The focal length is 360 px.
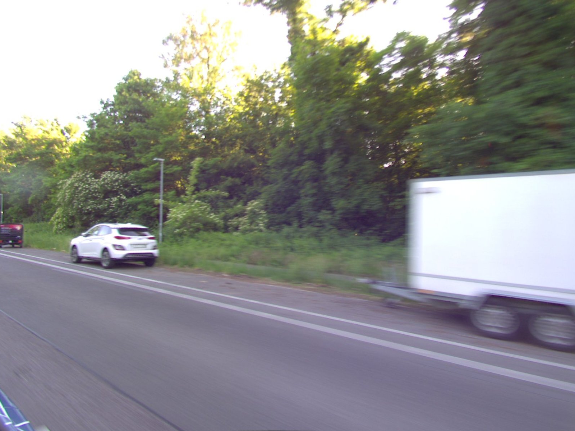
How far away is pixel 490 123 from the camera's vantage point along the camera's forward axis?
9.36 m

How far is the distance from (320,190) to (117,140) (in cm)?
2111

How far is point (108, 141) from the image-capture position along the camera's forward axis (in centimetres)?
2867

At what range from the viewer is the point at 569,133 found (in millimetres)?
9098

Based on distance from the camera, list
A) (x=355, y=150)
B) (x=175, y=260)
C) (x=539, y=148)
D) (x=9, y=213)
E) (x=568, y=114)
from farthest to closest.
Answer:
(x=9, y=213) > (x=355, y=150) > (x=175, y=260) > (x=539, y=148) > (x=568, y=114)

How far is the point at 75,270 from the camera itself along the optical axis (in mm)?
11933

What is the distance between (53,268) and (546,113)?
1551 cm

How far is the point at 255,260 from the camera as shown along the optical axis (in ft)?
50.0

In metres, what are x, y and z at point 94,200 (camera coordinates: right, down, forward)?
(-14.65, -1.10, 26.76)

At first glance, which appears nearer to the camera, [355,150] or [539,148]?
[539,148]

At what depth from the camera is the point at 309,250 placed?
590 inches

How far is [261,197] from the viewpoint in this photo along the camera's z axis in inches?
897

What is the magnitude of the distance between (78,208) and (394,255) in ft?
77.9

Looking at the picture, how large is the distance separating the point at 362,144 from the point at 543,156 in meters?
12.3

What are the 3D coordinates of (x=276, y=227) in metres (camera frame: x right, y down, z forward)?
(-0.63, 0.65, 20.40)

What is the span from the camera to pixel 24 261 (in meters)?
14.7

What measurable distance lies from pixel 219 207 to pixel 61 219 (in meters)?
16.5

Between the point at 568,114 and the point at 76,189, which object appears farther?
the point at 76,189

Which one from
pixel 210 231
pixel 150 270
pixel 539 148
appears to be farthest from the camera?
pixel 210 231

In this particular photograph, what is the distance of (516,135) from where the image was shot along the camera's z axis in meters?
9.43

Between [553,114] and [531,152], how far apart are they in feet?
3.81

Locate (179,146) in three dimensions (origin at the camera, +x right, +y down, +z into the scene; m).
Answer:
(-8.16, -5.08, 26.80)

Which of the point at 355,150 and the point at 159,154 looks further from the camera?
the point at 159,154
